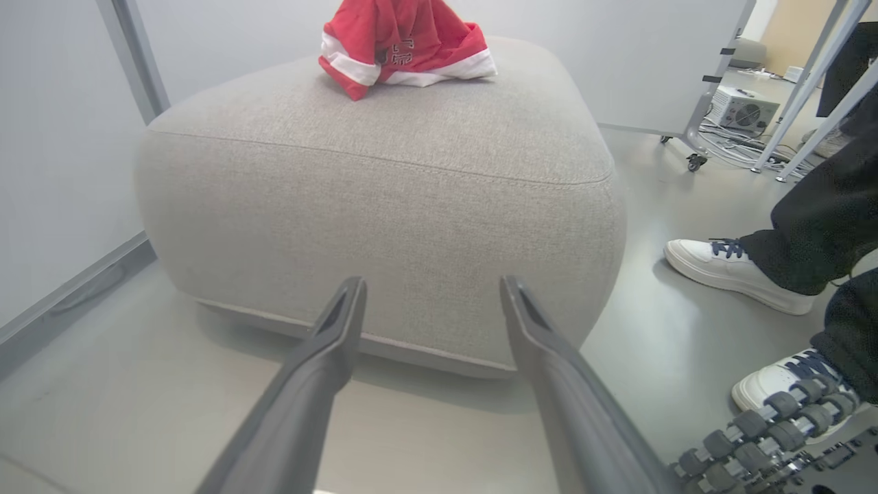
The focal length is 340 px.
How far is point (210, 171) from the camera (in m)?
0.313
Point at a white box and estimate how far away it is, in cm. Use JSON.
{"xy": [744, 106], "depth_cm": 144.7}
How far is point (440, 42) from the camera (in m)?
0.368
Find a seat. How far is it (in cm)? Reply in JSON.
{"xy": [385, 205], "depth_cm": 28.8}
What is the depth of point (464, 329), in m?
0.335
